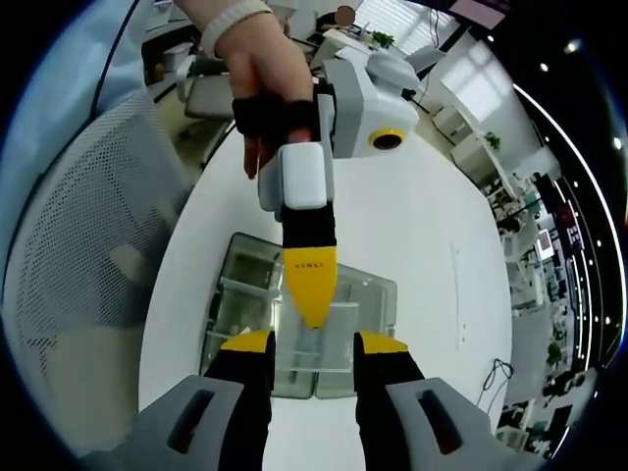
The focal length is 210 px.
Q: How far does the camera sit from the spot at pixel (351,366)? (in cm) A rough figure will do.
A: 22
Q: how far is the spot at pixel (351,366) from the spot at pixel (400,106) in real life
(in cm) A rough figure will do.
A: 27
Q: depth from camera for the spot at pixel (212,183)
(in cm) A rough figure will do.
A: 26
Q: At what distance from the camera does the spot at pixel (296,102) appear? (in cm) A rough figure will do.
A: 10
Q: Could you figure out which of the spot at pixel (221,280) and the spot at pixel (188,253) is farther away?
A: spot at pixel (188,253)
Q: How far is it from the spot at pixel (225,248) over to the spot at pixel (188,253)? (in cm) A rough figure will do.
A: 5
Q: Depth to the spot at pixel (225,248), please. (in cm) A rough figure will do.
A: 24
